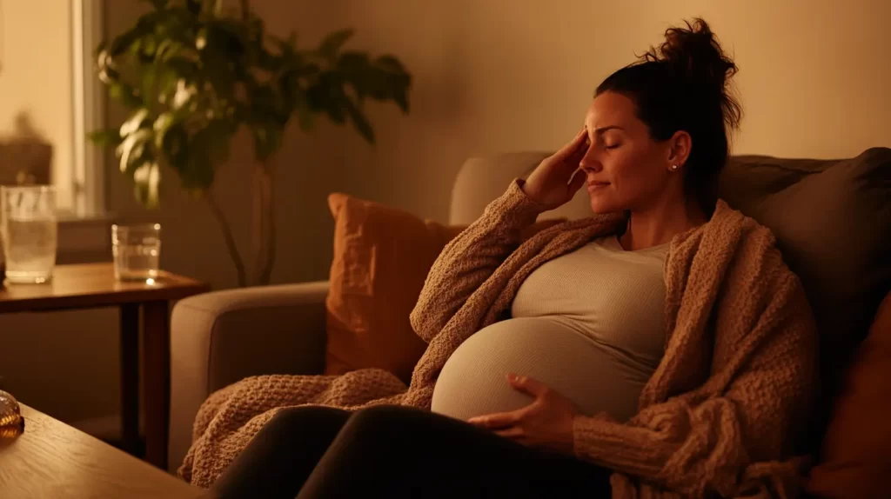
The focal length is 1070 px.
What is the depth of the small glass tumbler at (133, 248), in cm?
229.5
